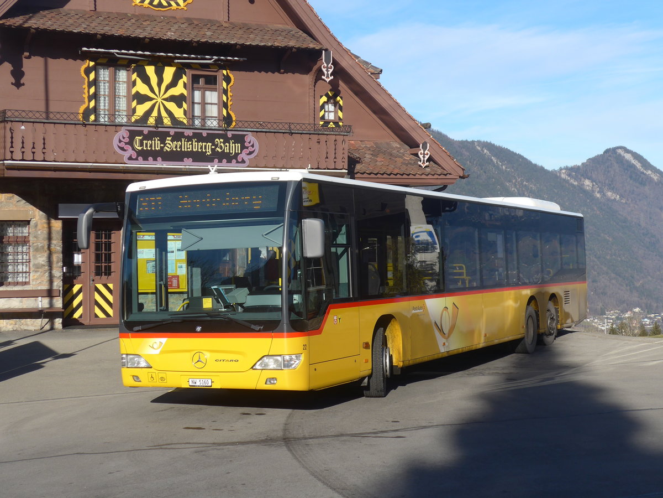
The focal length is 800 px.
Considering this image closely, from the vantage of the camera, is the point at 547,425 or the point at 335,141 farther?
the point at 335,141

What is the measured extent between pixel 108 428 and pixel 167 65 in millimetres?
13921

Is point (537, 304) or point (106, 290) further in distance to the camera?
point (106, 290)

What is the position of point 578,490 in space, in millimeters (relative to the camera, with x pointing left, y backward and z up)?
(-1801, -5855, -1756)

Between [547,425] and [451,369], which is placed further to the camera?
[451,369]

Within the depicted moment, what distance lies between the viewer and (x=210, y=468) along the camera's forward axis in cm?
662

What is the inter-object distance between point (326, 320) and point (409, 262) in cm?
245

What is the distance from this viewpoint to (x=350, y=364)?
9.57 m

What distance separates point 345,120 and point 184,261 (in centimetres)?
1483

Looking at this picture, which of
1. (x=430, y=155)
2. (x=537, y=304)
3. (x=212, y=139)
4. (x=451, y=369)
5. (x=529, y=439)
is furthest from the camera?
(x=430, y=155)

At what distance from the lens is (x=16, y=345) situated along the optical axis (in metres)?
17.0

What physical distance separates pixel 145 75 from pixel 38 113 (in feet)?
9.23

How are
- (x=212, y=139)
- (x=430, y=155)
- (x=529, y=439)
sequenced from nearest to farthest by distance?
1. (x=529, y=439)
2. (x=212, y=139)
3. (x=430, y=155)

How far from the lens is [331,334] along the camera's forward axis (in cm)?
920

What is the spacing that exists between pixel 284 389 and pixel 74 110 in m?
14.0

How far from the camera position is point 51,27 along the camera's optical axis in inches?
751

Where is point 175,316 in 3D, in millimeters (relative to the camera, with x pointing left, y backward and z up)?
(1743, -9008, -752)

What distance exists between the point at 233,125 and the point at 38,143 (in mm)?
5196

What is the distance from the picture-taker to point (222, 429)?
8406mm

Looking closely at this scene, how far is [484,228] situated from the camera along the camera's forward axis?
547 inches

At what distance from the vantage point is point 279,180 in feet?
29.2

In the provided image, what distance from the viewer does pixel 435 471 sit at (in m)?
6.46

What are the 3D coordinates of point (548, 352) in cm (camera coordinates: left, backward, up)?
(-430, -1593, -205)
